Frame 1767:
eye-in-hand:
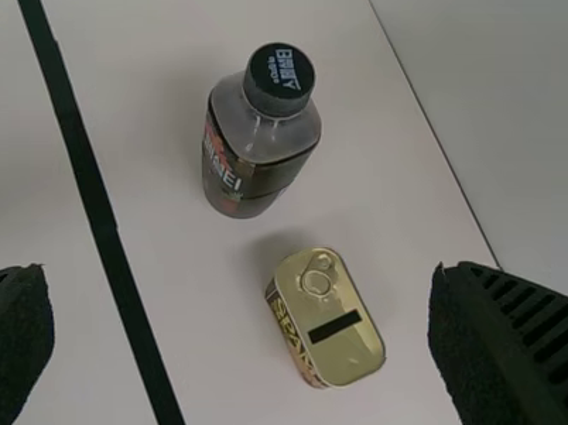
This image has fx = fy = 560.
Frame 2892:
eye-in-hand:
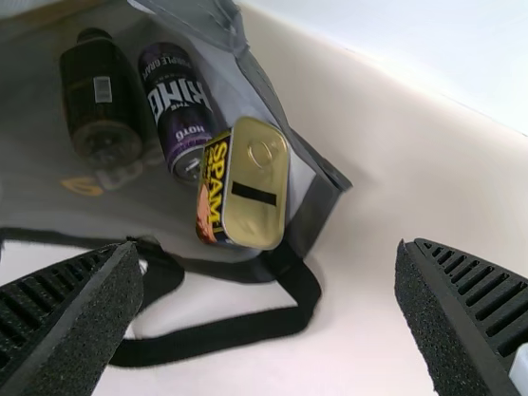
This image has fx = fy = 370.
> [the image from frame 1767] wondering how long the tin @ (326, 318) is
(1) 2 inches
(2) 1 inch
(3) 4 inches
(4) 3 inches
3
